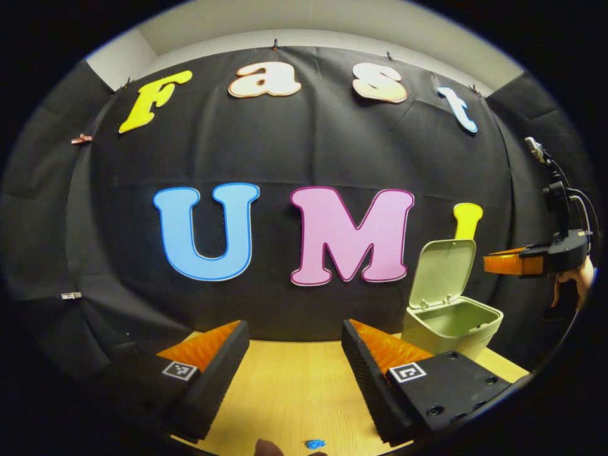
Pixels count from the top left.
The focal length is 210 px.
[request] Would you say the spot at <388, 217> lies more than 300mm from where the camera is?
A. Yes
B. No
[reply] A
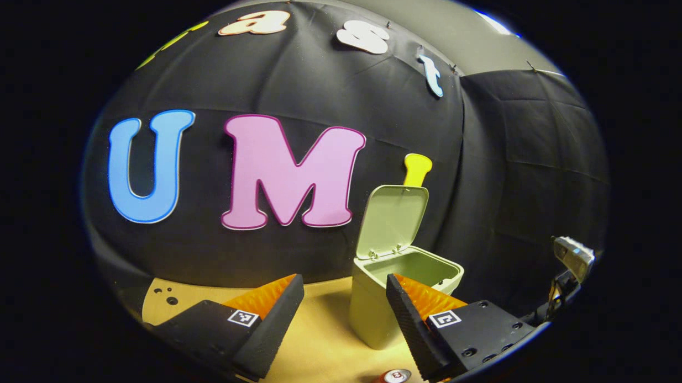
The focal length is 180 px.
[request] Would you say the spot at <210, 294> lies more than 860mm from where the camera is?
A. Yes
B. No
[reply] B
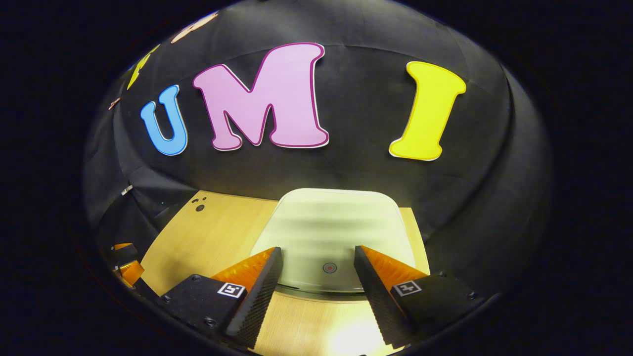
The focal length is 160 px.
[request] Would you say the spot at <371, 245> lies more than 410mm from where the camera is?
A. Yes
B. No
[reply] B
